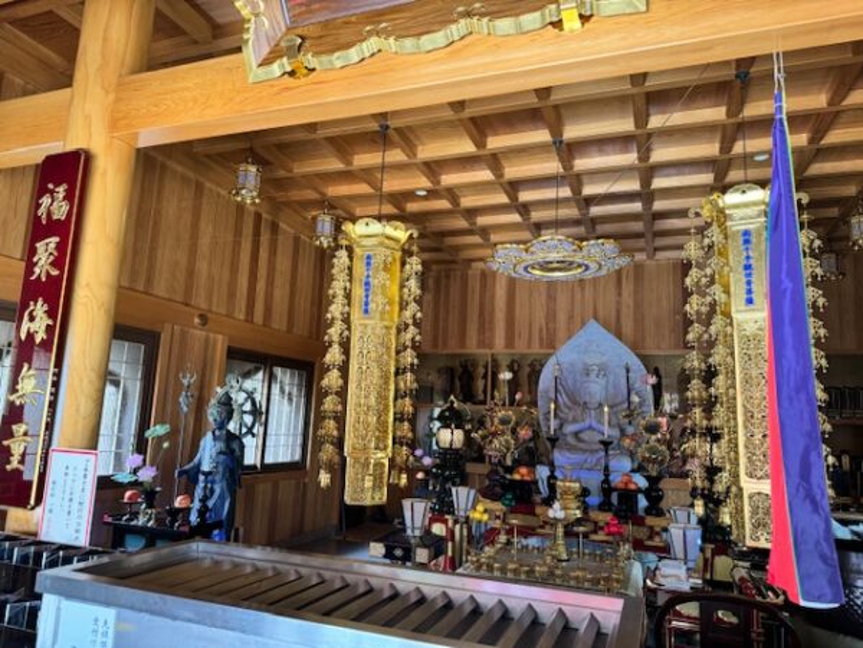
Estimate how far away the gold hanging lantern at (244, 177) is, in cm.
410.2
